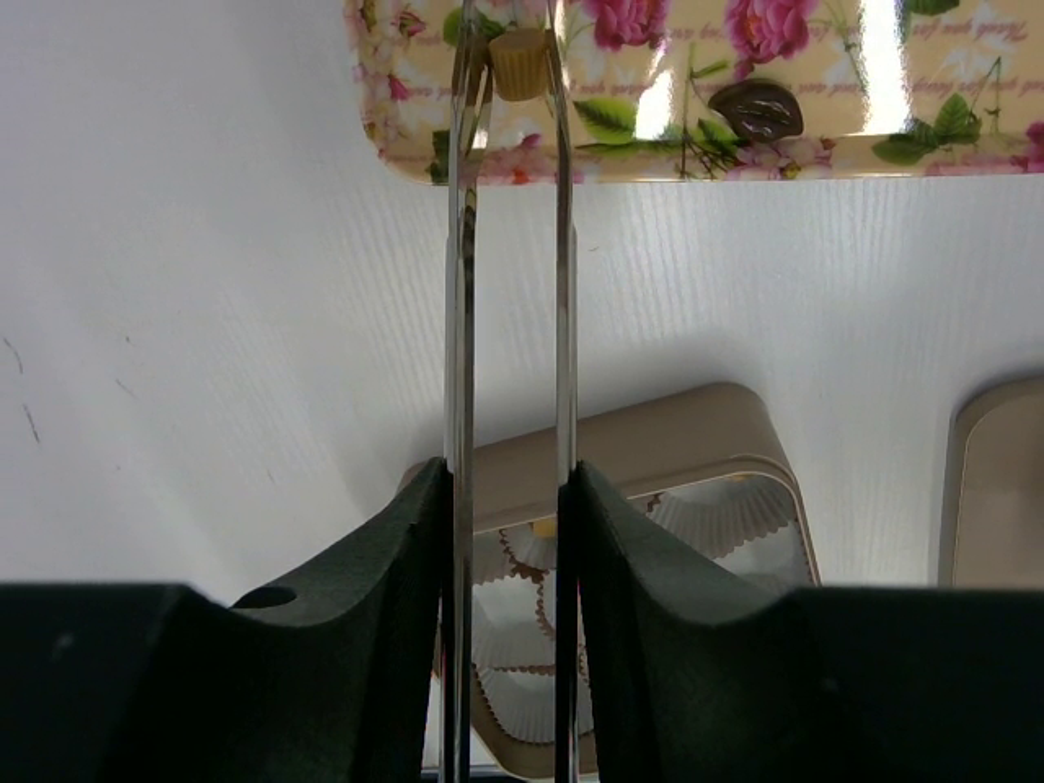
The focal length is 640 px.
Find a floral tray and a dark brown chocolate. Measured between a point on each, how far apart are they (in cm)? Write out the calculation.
Floral tray: at (911, 88), depth: about 21.2 cm
Dark brown chocolate: at (759, 110), depth: about 21.4 cm
Difference in the image plane: about 5.1 cm
Depth difference = 21.4 - 21.2 = 0.2 cm
Distance = sqrt(difference in the image plane^2 + depth difference^2) = sqrt(5.1^2 + 0.2^2) = 5.1 cm
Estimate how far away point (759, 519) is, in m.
0.279
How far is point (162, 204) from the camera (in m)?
0.260
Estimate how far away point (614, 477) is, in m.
0.253
